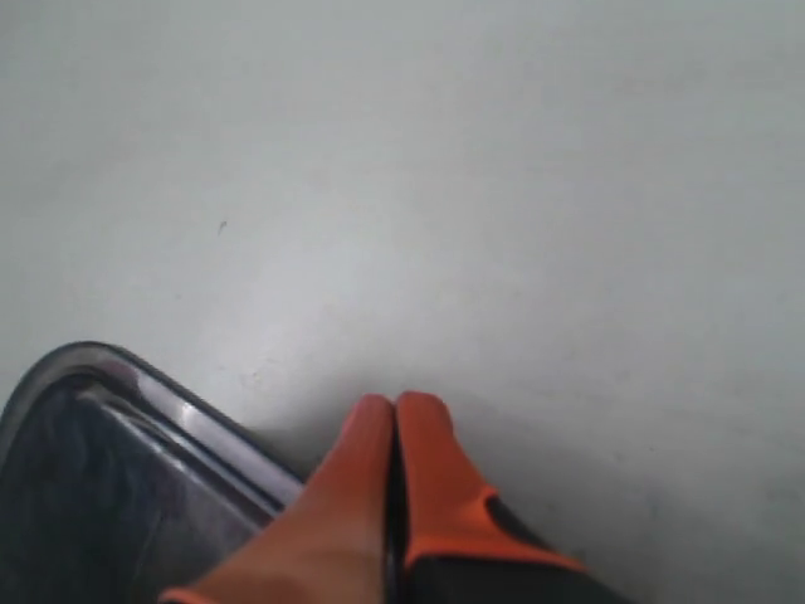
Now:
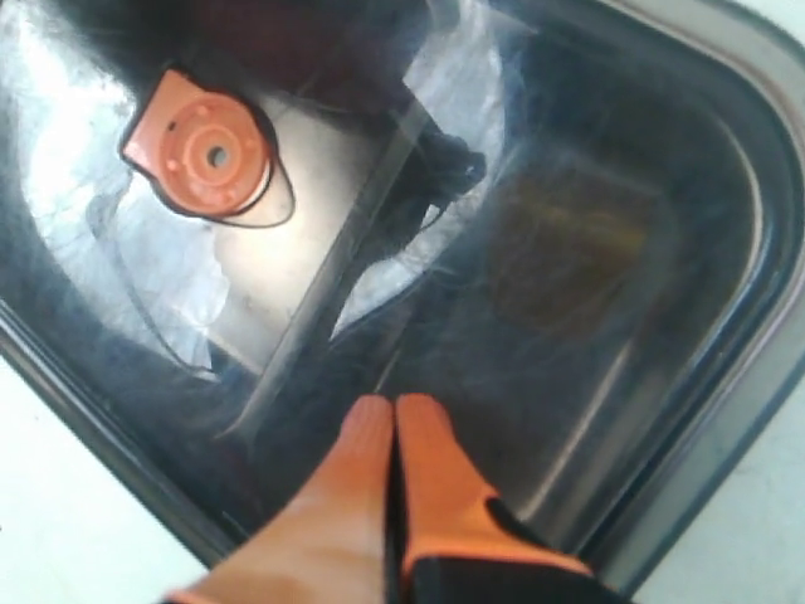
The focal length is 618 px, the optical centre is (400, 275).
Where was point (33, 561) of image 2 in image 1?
out of view
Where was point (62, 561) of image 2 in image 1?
out of view
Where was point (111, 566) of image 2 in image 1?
out of view
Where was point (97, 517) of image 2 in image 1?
out of view
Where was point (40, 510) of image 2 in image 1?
out of view
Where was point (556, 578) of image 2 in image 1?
on the gripper
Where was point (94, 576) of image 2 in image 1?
out of view
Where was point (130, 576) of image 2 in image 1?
out of view
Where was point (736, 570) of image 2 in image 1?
out of view
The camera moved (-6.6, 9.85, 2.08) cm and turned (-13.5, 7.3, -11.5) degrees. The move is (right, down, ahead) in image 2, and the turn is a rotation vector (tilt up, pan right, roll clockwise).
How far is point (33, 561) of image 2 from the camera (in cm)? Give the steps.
In image 1: out of view, so can't triangulate
Estimated depth: about 24.8 cm
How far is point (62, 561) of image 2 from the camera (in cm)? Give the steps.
In image 1: out of view, so can't triangulate
Estimated depth: about 24.3 cm
